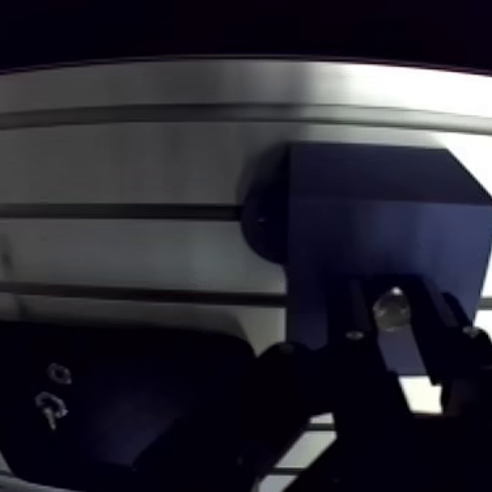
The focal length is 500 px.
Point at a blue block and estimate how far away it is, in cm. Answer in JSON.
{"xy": [391, 211], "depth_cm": 16.7}
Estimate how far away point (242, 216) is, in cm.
23.3
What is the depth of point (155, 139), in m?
0.22
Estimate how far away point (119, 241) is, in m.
0.25
